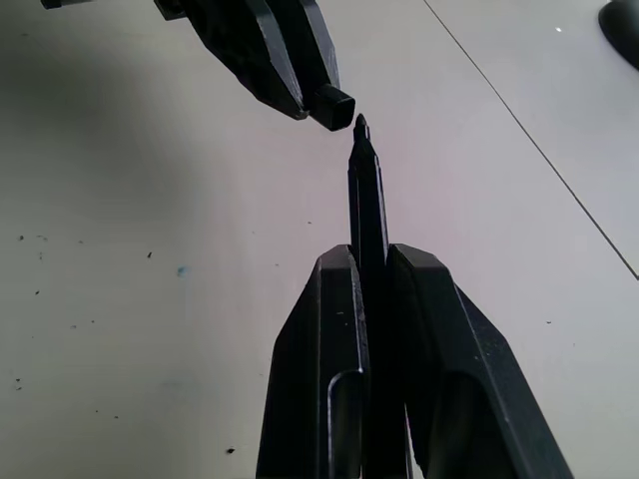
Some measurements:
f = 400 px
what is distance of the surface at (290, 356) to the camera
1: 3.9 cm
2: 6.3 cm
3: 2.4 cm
2

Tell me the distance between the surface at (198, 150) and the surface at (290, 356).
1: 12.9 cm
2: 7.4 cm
1

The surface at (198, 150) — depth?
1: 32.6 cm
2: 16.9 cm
2

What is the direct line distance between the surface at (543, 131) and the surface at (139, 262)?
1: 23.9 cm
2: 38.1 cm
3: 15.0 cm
1

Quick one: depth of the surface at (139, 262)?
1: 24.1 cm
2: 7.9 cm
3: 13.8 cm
3

